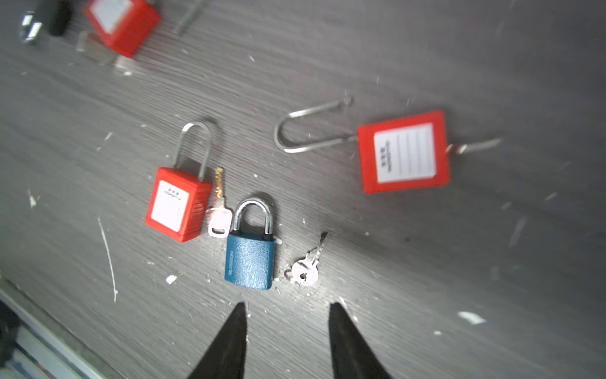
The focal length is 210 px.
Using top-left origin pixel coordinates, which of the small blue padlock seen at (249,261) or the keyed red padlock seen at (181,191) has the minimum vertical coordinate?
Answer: The keyed red padlock
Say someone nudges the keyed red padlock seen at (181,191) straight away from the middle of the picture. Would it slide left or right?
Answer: Left
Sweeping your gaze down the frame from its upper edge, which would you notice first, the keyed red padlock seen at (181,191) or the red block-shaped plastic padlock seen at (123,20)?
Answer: The red block-shaped plastic padlock
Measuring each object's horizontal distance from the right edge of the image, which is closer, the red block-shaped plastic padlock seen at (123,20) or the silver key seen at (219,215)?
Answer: The silver key
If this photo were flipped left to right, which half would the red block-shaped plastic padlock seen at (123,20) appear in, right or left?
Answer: Right
